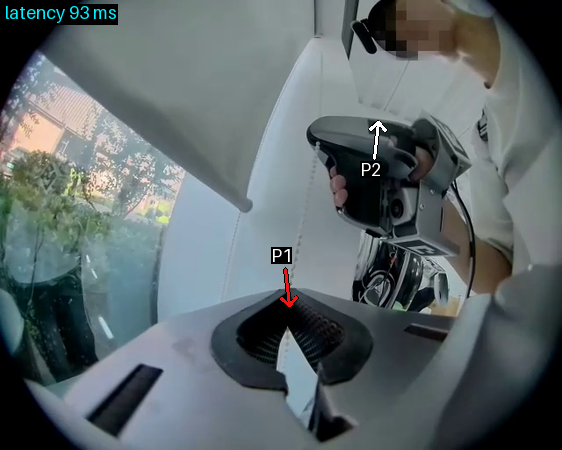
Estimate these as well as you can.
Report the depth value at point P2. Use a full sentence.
Seen from the camera, point P2 lies at a depth of 3.2 inches.
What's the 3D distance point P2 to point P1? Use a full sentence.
Measured in 3D, the distance from point P2 to point P1 is 6.2 inches.
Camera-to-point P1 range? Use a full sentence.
The distance from the camera to point P1 comes out to 2.9 inches.
